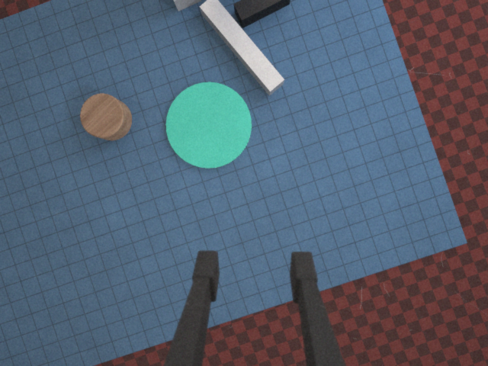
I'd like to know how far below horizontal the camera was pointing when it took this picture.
88 deg
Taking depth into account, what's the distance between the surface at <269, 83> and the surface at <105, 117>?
18.6 cm
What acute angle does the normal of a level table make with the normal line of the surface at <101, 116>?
0 deg
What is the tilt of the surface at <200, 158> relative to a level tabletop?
0 deg
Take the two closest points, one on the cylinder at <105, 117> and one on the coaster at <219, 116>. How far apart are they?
4.2 cm
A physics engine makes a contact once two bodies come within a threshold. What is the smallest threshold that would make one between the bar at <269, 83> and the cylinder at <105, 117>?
13.7 cm
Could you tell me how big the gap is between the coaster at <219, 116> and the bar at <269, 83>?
2.7 cm
